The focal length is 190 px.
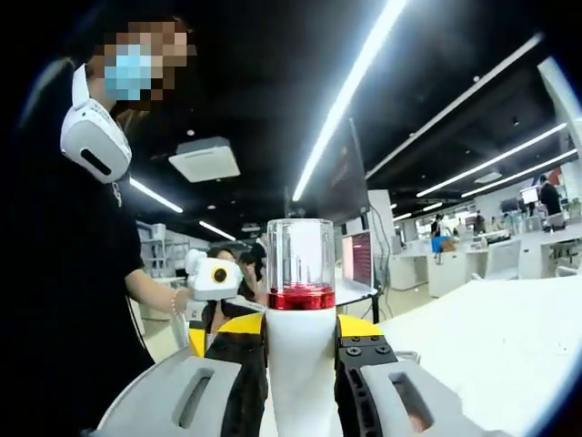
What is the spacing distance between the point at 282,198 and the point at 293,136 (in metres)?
2.358

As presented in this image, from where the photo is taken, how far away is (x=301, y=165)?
3.573m

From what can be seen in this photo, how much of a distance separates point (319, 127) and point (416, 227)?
4476 millimetres

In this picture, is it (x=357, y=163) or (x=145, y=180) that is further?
(x=145, y=180)

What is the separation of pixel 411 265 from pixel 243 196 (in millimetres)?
4179

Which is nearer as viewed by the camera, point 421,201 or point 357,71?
point 357,71

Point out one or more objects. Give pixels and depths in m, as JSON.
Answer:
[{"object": "pump bottle", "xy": [301, 309], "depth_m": 0.090}]

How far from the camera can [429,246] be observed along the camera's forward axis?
2673mm

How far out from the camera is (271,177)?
393.0 centimetres

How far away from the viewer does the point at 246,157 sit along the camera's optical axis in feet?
10.061

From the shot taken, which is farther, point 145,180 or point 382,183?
point 382,183

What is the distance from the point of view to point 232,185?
3.965 m

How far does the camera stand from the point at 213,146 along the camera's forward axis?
7.326 ft

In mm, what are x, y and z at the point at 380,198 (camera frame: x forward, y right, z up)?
(4922, 2151, 810)

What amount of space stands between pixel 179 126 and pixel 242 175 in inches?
69.56

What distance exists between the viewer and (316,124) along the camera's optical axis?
8.195ft

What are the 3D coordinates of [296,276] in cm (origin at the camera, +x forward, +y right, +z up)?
(9.4, -0.3, -2.4)

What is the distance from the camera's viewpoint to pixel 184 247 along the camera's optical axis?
17.167 ft
